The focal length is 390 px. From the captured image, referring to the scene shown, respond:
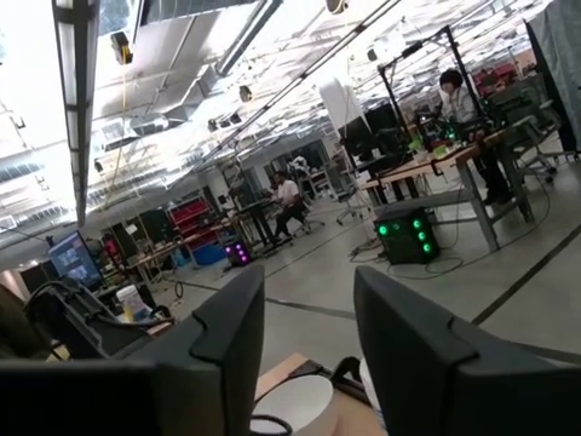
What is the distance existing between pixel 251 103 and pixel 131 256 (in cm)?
255.6

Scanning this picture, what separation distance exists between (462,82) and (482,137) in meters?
0.554

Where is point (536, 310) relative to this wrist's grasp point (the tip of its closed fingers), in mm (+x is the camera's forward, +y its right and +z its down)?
(2079, 1345, 491)

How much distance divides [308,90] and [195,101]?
1.517 meters

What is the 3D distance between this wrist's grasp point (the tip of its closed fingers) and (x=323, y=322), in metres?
3.123

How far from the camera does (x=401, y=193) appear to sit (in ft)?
12.761

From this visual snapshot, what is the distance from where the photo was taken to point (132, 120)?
4.869 metres

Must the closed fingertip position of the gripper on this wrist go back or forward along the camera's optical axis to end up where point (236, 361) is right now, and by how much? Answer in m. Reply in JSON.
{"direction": "back", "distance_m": 0.042}

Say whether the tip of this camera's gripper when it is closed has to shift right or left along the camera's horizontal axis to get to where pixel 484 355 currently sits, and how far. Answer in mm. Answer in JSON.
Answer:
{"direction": "right", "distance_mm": 23}

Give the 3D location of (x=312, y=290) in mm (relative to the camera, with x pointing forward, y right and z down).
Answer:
(3792, 211, 692)

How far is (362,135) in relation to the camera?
400.6 centimetres

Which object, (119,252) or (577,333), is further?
(119,252)

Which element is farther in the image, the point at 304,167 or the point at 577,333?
the point at 304,167

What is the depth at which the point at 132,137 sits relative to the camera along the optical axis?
4.874m

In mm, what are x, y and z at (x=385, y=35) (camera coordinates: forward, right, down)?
(4706, 1130, -2175)

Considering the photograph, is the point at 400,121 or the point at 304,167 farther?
the point at 304,167

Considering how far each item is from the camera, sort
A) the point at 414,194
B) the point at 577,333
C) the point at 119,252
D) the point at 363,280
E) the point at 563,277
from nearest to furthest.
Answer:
1. the point at 363,280
2. the point at 577,333
3. the point at 563,277
4. the point at 414,194
5. the point at 119,252

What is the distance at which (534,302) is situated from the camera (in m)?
2.283

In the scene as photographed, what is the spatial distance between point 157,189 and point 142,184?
0.211 metres

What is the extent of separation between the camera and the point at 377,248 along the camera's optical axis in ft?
13.692

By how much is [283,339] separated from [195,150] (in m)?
3.077

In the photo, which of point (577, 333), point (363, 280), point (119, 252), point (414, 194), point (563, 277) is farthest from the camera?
point (119, 252)

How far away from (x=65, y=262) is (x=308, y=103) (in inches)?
142.63

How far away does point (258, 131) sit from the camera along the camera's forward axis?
5357 mm

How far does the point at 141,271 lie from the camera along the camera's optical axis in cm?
512.2

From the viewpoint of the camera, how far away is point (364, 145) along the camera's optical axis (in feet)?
13.110

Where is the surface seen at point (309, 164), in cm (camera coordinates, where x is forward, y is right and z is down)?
(558.4, 25.9, -76.3)
